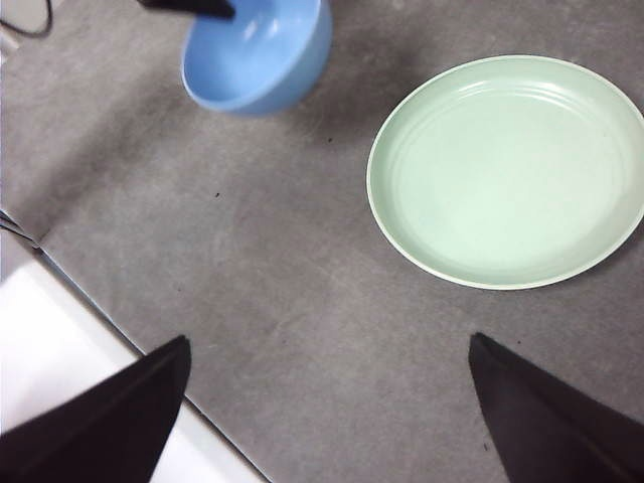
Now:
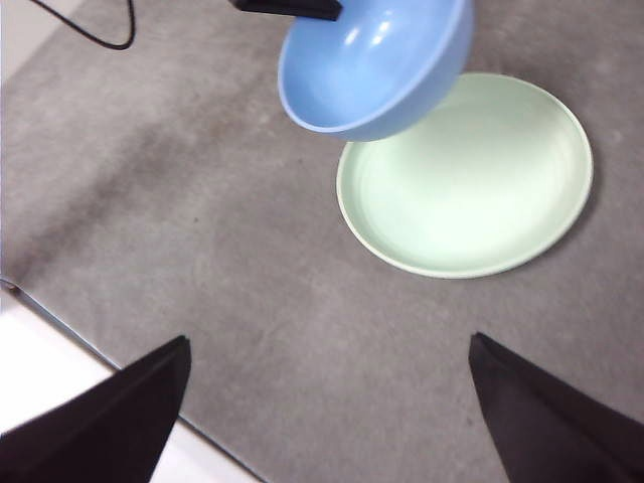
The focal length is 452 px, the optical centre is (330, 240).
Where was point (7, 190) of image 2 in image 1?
[33, 144]
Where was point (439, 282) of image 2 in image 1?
[468, 289]
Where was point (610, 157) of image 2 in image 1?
out of view
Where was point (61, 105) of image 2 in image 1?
[90, 57]
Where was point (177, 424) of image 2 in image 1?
[183, 408]
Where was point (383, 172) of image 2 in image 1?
[419, 161]
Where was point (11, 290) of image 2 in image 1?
[34, 249]
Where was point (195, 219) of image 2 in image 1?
[217, 194]
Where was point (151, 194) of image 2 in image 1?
[174, 162]
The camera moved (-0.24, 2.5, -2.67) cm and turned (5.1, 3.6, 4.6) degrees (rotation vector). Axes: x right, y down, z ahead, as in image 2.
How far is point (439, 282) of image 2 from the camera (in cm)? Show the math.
In image 1: (468, 289)
Lens distortion: small
With the camera's turn undone = (468, 289) rotated by (-5.1, -3.6, -4.6) degrees = (444, 319)
Disparity in y = 319 - 282 = 37 px
Pixels from centre = 319 - 240 = 79 px
Depth = (focal length * move down - pixels from centre * move ahead) / disparity = (452 * 2.5 - 79 * (-2.67)) / 37 = (1130 - (-210.93)) / 37 = 1340.93 / 37 = 36.2 cm
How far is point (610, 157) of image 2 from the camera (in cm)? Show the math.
In image 1: out of view, so can't triangulate
Depth by eye: about 36.5 cm
